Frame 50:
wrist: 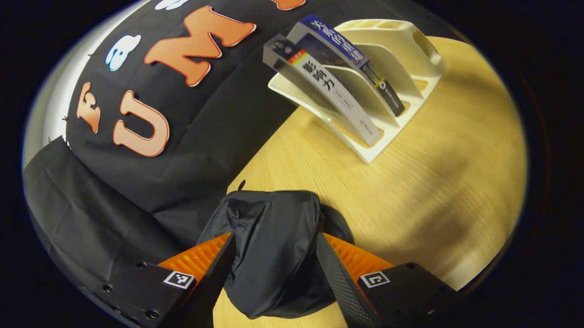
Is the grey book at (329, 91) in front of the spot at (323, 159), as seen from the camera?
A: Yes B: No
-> A
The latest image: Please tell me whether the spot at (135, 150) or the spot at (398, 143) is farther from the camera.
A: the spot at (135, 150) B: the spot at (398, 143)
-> A
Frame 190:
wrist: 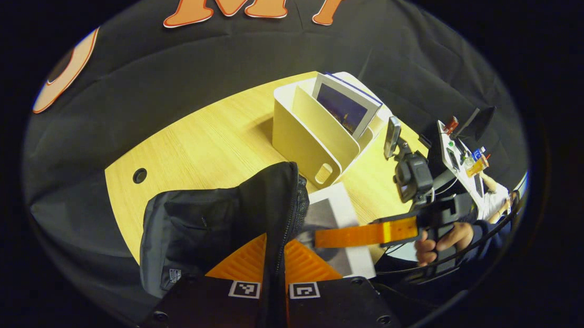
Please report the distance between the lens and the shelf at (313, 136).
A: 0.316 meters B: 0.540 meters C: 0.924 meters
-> A
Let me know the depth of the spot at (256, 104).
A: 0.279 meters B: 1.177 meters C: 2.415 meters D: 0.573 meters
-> D
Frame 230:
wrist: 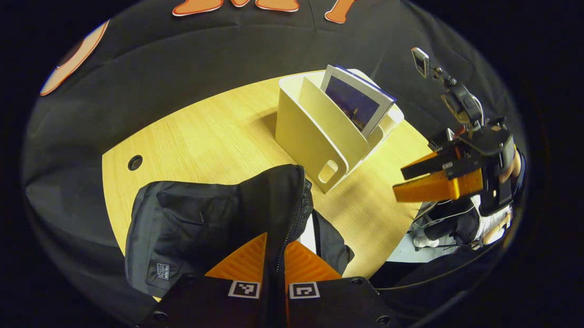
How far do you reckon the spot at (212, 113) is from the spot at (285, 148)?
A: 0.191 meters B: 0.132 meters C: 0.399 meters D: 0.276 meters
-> D
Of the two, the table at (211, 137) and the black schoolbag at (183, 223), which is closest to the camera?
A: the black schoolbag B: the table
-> A
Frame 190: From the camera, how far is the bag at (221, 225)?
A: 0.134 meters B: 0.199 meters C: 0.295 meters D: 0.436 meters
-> C
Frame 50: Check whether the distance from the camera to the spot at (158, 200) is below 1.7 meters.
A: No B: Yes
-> B
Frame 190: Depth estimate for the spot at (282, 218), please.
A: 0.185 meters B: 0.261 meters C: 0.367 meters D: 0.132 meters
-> D
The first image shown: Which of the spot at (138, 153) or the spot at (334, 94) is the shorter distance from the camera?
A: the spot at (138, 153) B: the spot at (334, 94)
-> B
